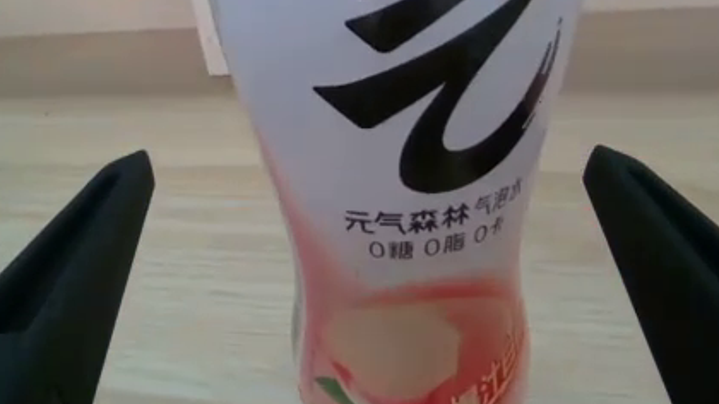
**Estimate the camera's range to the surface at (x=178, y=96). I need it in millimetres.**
Its depth is about 410 mm.

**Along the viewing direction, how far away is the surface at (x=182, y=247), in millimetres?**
The camera is 273 mm from the surface at (x=182, y=247).

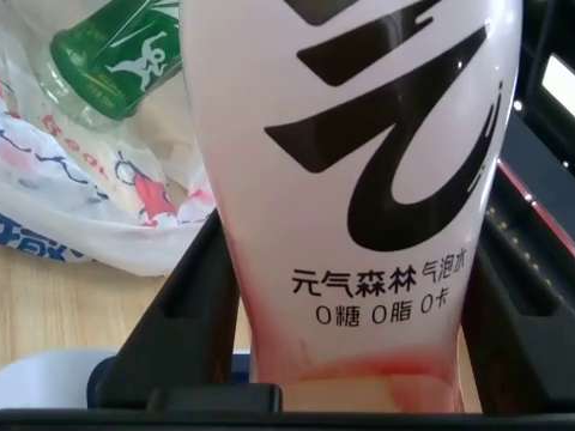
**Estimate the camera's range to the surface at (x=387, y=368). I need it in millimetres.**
Its depth is about 84 mm.

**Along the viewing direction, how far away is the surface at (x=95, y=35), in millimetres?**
The camera is 276 mm from the surface at (x=95, y=35).

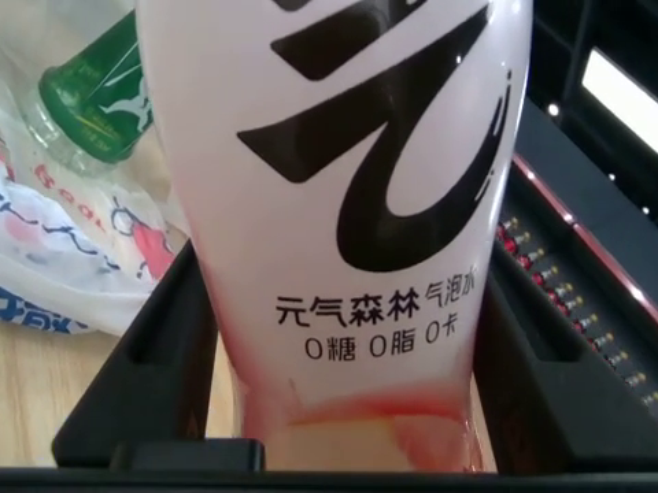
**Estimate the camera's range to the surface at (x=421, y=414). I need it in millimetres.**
Its depth is about 88 mm.

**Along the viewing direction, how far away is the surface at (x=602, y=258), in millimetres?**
The camera is 2088 mm from the surface at (x=602, y=258).

